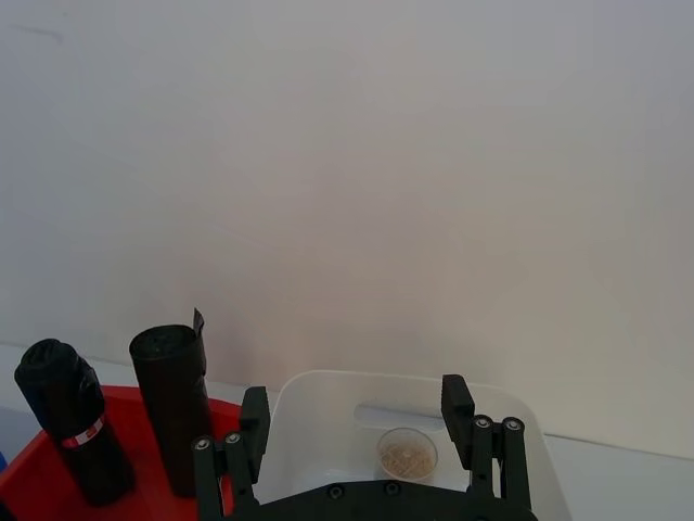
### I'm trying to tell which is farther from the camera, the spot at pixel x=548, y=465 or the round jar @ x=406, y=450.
the round jar @ x=406, y=450

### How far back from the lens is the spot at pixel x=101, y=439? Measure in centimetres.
About 33 centimetres from the camera.

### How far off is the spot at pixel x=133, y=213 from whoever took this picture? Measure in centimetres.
Depth: 39 centimetres.

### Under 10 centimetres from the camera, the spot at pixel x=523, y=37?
No.

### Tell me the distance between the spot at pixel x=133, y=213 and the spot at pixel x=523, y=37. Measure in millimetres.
My estimate is 345 millimetres.

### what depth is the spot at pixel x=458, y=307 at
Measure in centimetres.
It's 38 centimetres away.

